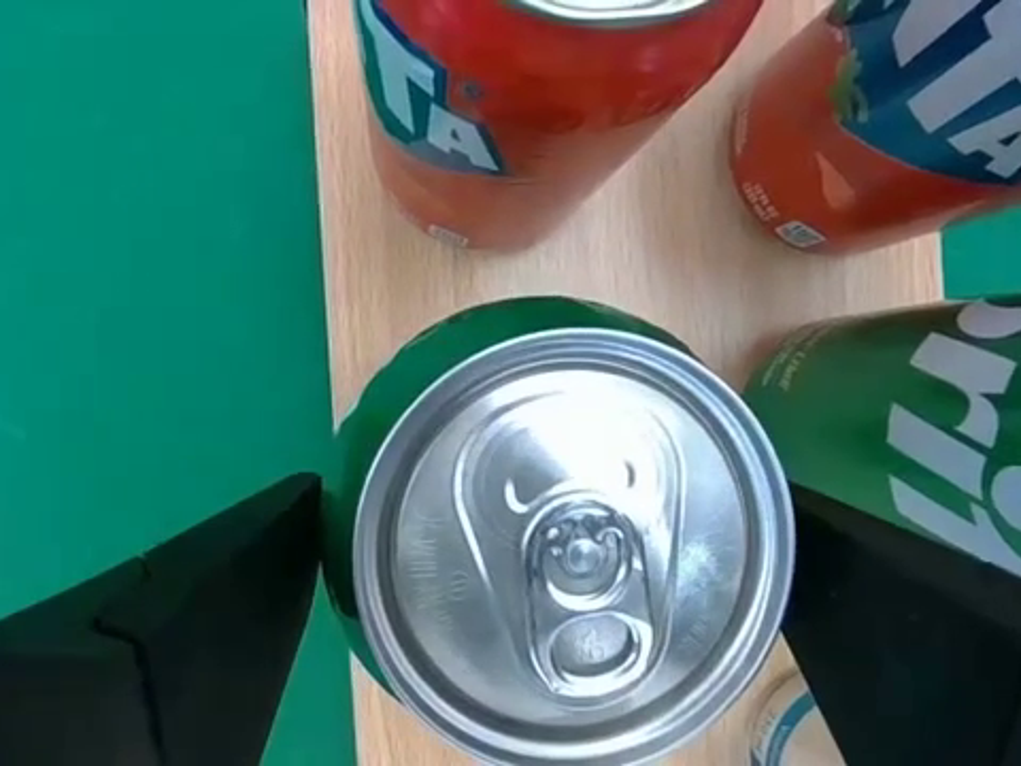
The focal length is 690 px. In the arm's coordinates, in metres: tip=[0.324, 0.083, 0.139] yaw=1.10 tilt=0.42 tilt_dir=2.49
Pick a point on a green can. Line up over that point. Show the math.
Green can: pixel (564, 528)
Spot straight below the gripper: (544, 503)
Offset right in the picture ≈ -0.003 m
Offset up in the picture ≈ 0.001 m
Picture right, in the arm's axes = (cos(yaw), sin(yaw)) = (cos(1.10), sin(1.10)) = (0.454, 0.891)
Picture up, in the arm's axes = (-sin(yaw), cos(yaw)) = (-0.891, 0.454)
Move = offset right × picture right + offset up × picture up = -0.003 × (0.454, 0.891) + 0.001 × (-0.891, 0.454) = (-0.002, -0.002) m
Target = tip + move = (0.324, 0.083) + (-0.002, -0.002) = (0.322, 0.081) m
Length of the move = √((-0.002)² + (-0.002)²) = 0.003 m
Already lined up (within 0.02 m)? 0.003 < 0.02, so yes
